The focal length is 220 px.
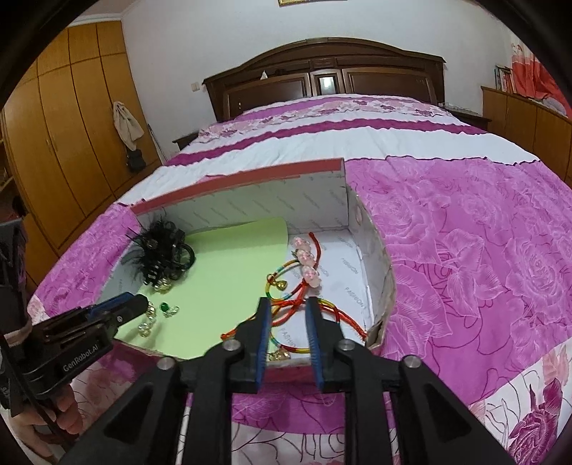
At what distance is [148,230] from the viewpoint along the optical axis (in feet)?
0.761

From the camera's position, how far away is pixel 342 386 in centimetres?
6.4

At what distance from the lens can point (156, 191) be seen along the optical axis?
0.551 meters

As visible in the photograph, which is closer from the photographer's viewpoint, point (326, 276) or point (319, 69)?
point (326, 276)

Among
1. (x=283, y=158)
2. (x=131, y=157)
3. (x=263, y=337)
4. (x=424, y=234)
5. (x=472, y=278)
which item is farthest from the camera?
(x=131, y=157)

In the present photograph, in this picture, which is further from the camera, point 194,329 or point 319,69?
point 319,69

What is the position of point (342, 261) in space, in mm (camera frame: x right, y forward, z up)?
(52, 200, -12)

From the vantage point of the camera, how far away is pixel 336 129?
608 millimetres

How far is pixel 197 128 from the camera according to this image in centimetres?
178.4

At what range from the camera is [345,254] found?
0.206 metres

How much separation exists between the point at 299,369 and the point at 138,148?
8.074ft

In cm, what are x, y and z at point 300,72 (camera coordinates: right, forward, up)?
(10.6, 129.9, 136.9)

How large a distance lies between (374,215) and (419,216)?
5.4 cm

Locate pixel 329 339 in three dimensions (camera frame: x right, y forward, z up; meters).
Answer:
(0.017, 0.084, -0.038)

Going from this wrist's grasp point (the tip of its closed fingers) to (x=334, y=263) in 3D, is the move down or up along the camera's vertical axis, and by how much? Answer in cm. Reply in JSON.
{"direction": "up", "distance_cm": 2.3}

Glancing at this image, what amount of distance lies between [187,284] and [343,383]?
8.20 inches

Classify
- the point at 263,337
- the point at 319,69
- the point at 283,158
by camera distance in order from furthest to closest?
the point at 319,69
the point at 283,158
the point at 263,337

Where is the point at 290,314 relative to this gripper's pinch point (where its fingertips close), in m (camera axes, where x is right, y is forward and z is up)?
(0.001, 0.040, -0.016)

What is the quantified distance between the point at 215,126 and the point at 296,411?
4.777ft

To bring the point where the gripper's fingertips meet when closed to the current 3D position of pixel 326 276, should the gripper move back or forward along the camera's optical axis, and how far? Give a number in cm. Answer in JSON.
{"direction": "forward", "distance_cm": 6.1}

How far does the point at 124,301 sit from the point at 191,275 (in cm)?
9.4

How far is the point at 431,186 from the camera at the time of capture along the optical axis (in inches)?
10.14

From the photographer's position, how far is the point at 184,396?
61mm

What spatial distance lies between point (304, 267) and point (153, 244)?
17.5cm

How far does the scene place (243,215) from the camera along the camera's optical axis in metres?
0.237

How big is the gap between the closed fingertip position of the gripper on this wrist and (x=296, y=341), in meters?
0.039

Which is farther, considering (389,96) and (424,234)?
(389,96)
